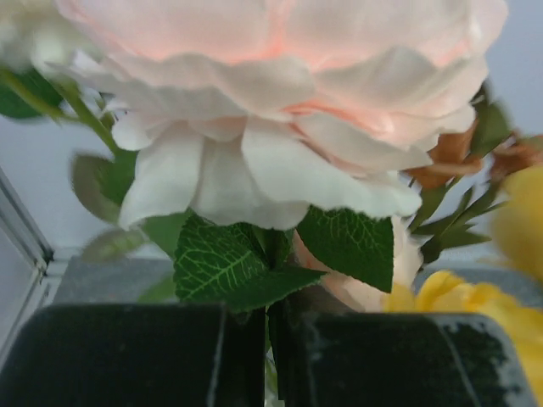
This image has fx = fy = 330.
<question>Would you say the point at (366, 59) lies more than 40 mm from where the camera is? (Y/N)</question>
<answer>Y</answer>
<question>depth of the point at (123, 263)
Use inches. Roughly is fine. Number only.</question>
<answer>23</answer>
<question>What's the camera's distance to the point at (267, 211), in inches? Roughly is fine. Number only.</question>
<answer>3</answer>
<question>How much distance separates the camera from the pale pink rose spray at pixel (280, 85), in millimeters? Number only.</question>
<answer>63</answer>
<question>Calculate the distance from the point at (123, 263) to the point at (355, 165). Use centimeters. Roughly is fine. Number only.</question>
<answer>60</answer>
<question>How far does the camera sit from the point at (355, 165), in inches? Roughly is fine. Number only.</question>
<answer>3</answer>
